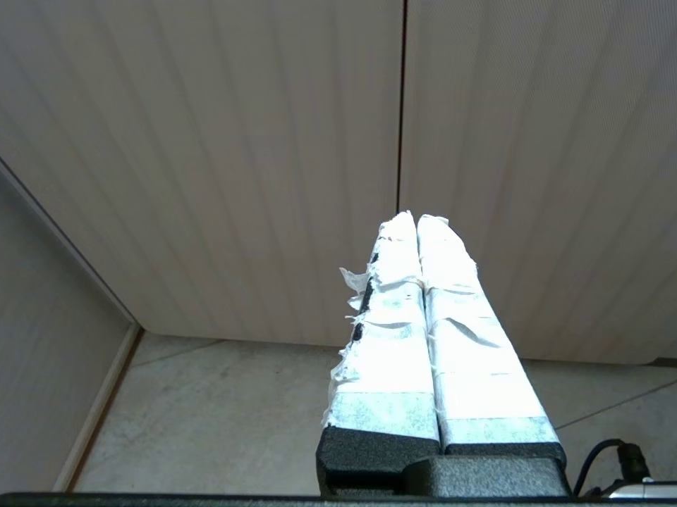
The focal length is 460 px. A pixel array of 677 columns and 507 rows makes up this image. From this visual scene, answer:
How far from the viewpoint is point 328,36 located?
355 millimetres

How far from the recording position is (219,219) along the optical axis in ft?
1.79

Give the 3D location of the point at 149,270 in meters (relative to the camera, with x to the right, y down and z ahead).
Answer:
(-0.260, 0.024, 0.658)

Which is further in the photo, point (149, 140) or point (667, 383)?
point (667, 383)

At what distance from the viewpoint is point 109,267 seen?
0.66 m

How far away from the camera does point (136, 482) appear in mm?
716

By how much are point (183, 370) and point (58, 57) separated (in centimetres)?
55.8

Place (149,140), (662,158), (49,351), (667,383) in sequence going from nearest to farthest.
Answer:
(662,158) → (149,140) → (49,351) → (667,383)

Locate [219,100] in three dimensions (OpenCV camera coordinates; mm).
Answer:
(-104, -135, 416)

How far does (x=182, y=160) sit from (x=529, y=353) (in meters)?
0.59

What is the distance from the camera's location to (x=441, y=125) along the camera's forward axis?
402mm

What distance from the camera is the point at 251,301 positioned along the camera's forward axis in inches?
27.27

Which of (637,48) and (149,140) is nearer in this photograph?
(637,48)

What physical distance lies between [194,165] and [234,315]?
0.31 meters

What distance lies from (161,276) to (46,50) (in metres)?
0.33

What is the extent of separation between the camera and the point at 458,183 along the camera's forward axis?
1.486 feet

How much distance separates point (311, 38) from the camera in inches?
14.05

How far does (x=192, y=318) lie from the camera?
2.478 feet

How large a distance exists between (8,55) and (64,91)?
4.5cm

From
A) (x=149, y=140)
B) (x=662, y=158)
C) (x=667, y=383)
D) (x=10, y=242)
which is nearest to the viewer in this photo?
(x=662, y=158)

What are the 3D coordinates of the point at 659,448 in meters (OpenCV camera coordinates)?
(0.501, 0.305, 0.666)

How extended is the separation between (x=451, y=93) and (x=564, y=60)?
0.291ft

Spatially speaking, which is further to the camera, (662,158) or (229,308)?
(229,308)
